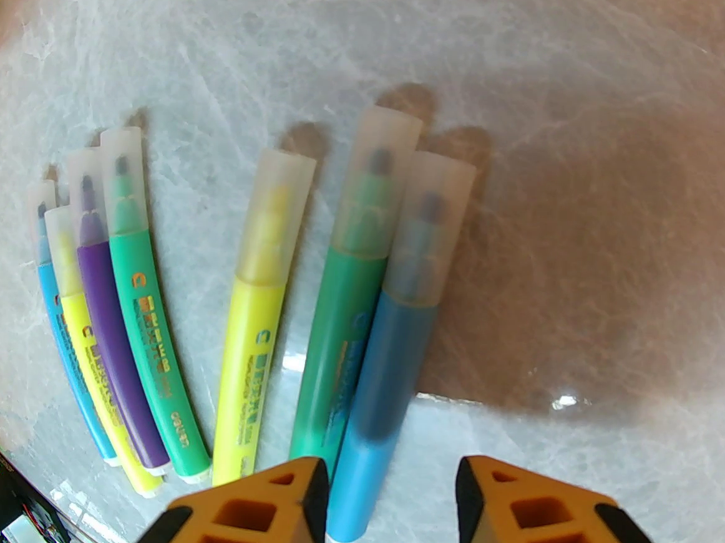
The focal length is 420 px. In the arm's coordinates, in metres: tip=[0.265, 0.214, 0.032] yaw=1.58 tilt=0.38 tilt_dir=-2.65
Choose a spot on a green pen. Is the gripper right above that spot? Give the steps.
Green pen: pixel (120, 145)
Where the gripper would land: (402, 426)
Error right in the image ≈ -0.095 m
Error up in the image ≈ 0.083 m
Image right, in the arm's axes = (cos(yaw), sin(yaw)) = (cos(1.58), sin(1.58)) = (-0.009, 1.000)
Image up, in the arm's axes = (-sin(yaw), cos(yaw)) = (-1.000, -0.009)
Move = error right · image right + error up · image up = -0.095 · (-0.009, 1.000) + 0.083 · (-1.000, -0.009) = (-0.082, -0.096) m
Goal = tip + move = (0.265, 0.214) + (-0.082, -0.096) = (0.183, 0.118) m
Distance to move = √((-0.082)² + (-0.096)²) = 0.126 m
Lined up (within 0.02 m)? 0.126 ≥ 0.02, so no
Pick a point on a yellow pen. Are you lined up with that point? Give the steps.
Yellow pen: pixel (284, 176)
Where the gripper would land: (402, 426)
Error right in the image ≈ -0.030 m
Error up in the image ≈ 0.067 m
Image right, in the arm's axes = (cos(yaw), sin(yaw)) = (cos(1.58), sin(1.58)) = (-0.009, 1.000)
Image up, in the arm's axes = (-sin(yaw), cos(yaw)) = (-1.000, -0.009)
Move = error right · image right + error up · image up = -0.030 · (-0.009, 1.000) + 0.067 · (-1.000, -0.009) = (-0.067, -0.031) m
Goal = tip + move = (0.265, 0.214) + (-0.067, -0.031) = (0.198, 0.183) m
Distance to move = √((-0.067)² + (-0.031)²) = 0.074 m
Lined up (within 0.02 m)? 0.074 ≥ 0.02, so no
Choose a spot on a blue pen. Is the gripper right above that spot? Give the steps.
Blue pen: pixel (440, 182)
Where the gripper would land: (402, 426)
Error right in the image ≈ 0.009 m
Error up in the image ≈ 0.064 m
Image right, in the arm's axes = (cos(yaw), sin(yaw)) = (cos(1.58), sin(1.58)) = (-0.009, 1.000)
Image up, in the arm's axes = (-sin(yaw), cos(yaw)) = (-1.000, -0.009)
Move = error right · image right + error up · image up = 0.009 · (-0.009, 1.000) + 0.064 · (-1.000, -0.009) = (-0.064, 0.008) m
Goal = tip + move = (0.265, 0.214) + (-0.064, 0.008) = (0.201, 0.222) m
Distance to move = √((-0.064)² + 0.008²) = 0.064 m
Lined up (within 0.02 m)? 0.064 ≥ 0.02, so no
